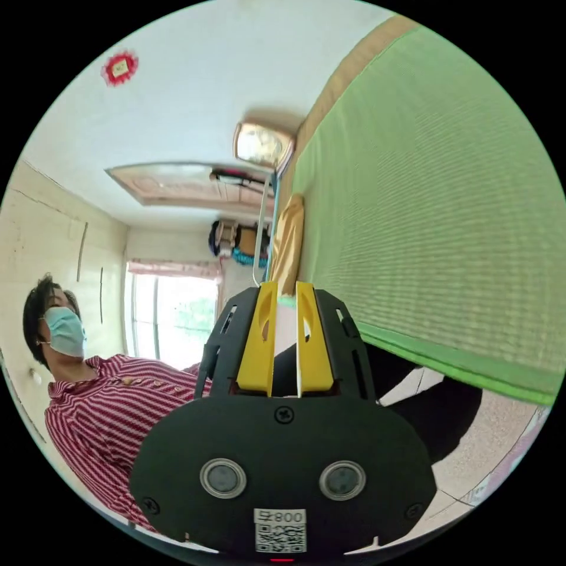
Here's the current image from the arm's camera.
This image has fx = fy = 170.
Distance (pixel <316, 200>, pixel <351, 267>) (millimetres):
369
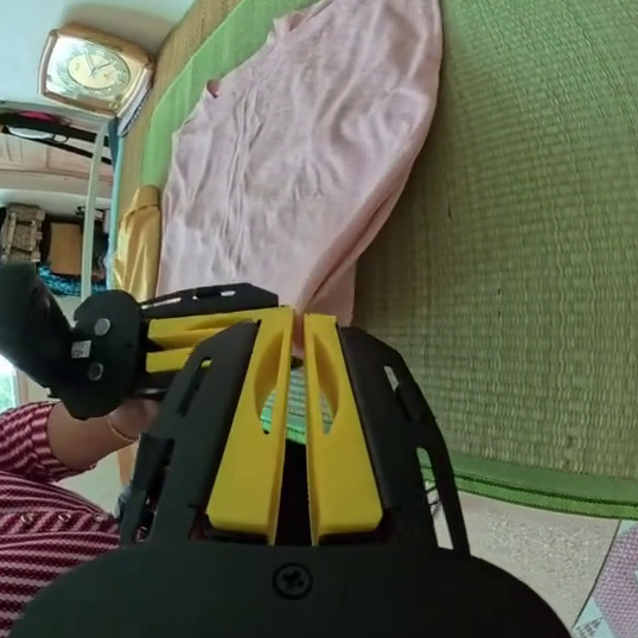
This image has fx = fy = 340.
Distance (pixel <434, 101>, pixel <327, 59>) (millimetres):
219
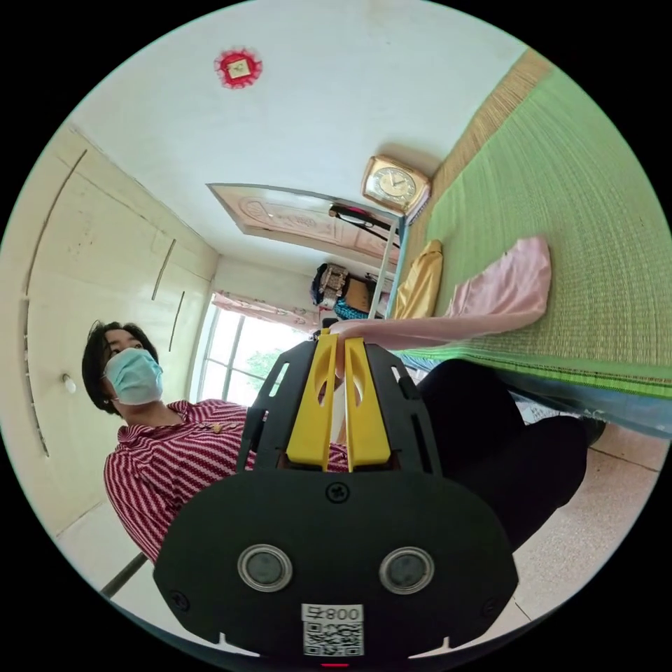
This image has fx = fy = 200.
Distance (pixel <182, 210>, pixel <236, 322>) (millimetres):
2522
